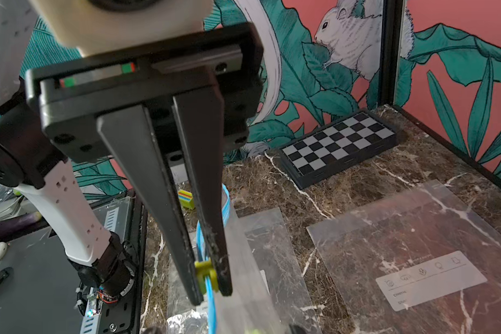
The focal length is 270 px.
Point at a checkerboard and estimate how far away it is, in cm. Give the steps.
Position in the image: (358, 137)
Opposite edges: (286, 170), (385, 124)
Apparent span = √((385 − 286)² + (170 − 124)²) = 109 px
True span ≈ 24.6 cm
Depth = focal length × true span ÷ apparent span = 270 × 24.6 ÷ 109 = 60.9 cm
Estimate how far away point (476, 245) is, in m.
0.439
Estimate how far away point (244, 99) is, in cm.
14.9
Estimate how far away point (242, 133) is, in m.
0.171
